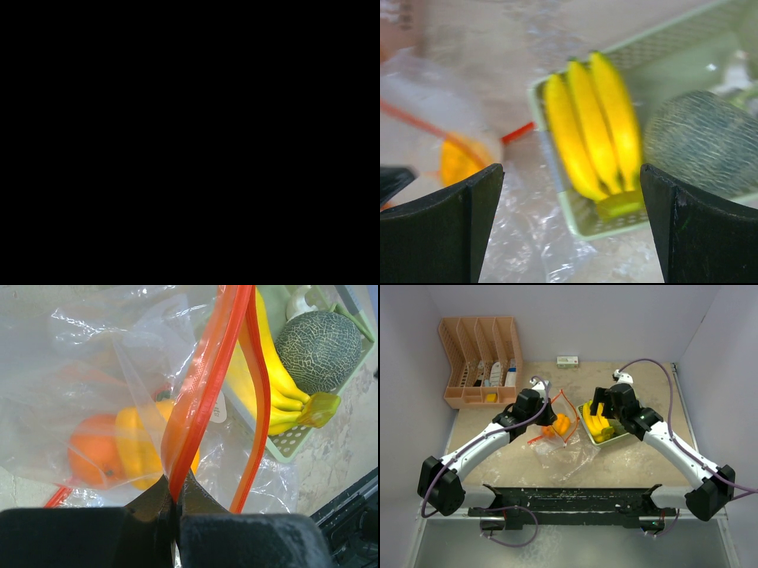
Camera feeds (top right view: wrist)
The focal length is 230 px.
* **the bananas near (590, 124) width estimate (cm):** 2.7
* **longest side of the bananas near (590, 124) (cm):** 16.0
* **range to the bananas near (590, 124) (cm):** 27.0
